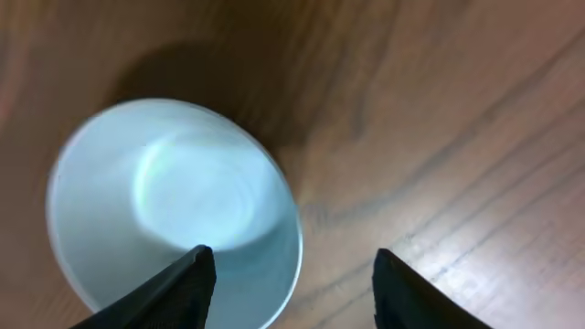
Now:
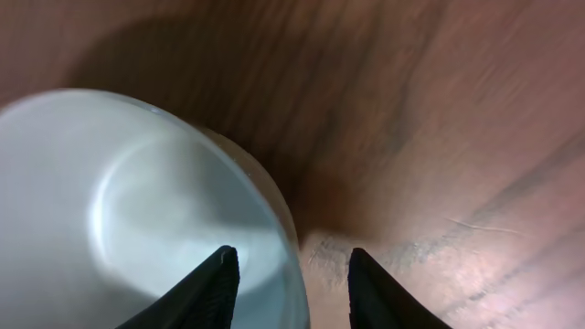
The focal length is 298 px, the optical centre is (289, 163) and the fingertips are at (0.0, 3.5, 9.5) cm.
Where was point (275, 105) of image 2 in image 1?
[275, 106]
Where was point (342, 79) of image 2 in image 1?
[320, 90]
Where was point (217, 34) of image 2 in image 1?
[233, 55]
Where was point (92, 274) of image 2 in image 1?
[133, 229]
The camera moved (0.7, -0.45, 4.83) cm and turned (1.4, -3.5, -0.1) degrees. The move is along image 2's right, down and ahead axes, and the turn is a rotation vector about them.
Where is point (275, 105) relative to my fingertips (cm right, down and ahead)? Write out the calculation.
Match in image 1: (275, 106)
Lens distortion: small
With the camera's turn undone = (275, 106) rotated by (-1.4, 3.5, 0.1) degrees = (293, 114)
Parallax in x = 293 - 275 = 18 px
Pixels from centre = 293 - 289 = 4 px
Depth = (focal length * move right - pixels from centre * move ahead) / parallax = (298 * 0.7 - 4 * 4.83) / 18 = (208.6 - 19.32) / 18 = 189.28 / 18 = 10.5 cm
Right of the camera = (x - centre x) * depth / focal length = (275 - 289) * 10.5 / 298 = -0.5 cm
Down from the camera = (y - centre y) * depth / focal length = (105 - 163) * 10.5 / 298 = -2.0 cm
Offset = (right, down, depth) - fingertips = (-0.5, -2.0, 10.5) - (0.0, 3.5, 9.5) = (-0.5, -5.5, 1.0) cm
Would the fingertips close on that exact spot? no
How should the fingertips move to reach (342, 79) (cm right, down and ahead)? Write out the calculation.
Match in image 1: (320, 90)
Lens distortion: small
With the camera's turn undone = (320, 90) rotated by (-1.4, 3.5, 0.1) degrees = (338, 97)
Parallax in y = 97 - 79 = 18 px
Pixels from centre = 97 - 163 = -66 px
Depth = (focal length * move down - pixels from centre * move ahead) / parallax = (298 * (-0.45) - (-66) * 4.83) / 18 = (-134.1 - (-318.78)) / 18 = 184.68 / 18 = 10.3 cm
Right of the camera = (x - centre x) * depth / focal length = (342 - 289) * 10.3 / 298 = 1.8 cm
Down from the camera = (y - centre y) * depth / focal length = (79 - 163) * 10.3 / 298 = -2.9 cm
Offset = (right, down, depth) - fingertips = (1.8, -2.9, 10.3) - (0.0, 3.5, 9.5) = (1.8, -6.4, 0.8) cm
Would the fingertips close on that exact spot? no
